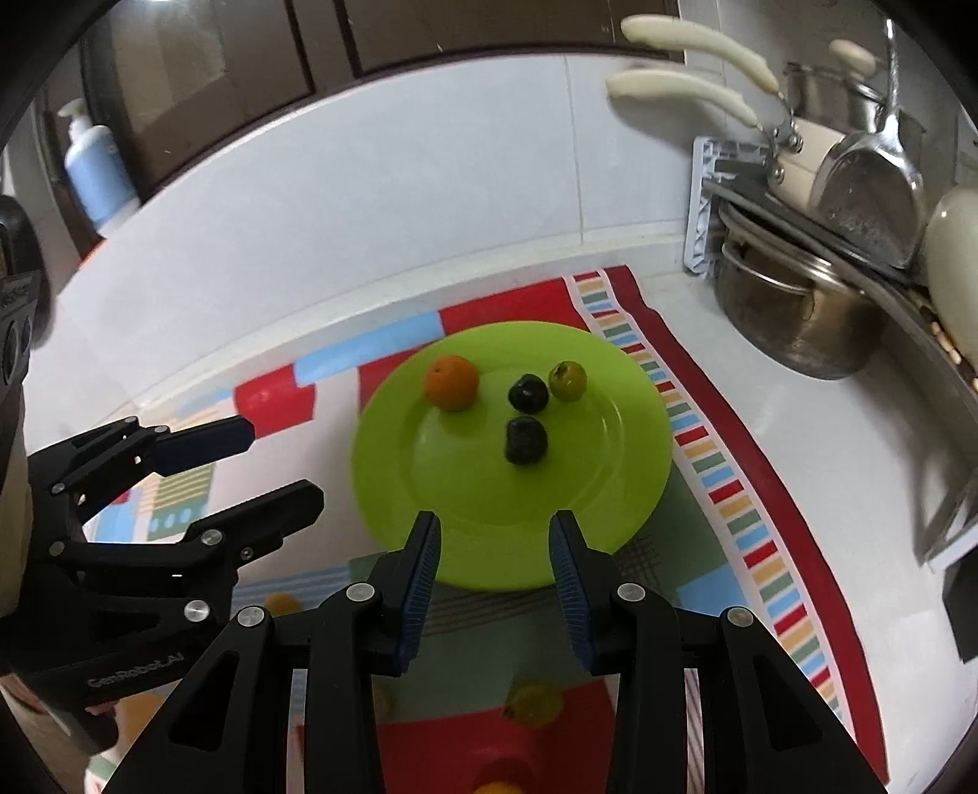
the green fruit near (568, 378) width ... 27 mm.
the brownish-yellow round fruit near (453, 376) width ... 40 mm.
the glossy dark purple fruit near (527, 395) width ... 27 mm.
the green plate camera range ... 263 mm.
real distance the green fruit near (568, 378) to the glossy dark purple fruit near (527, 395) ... 31 mm.
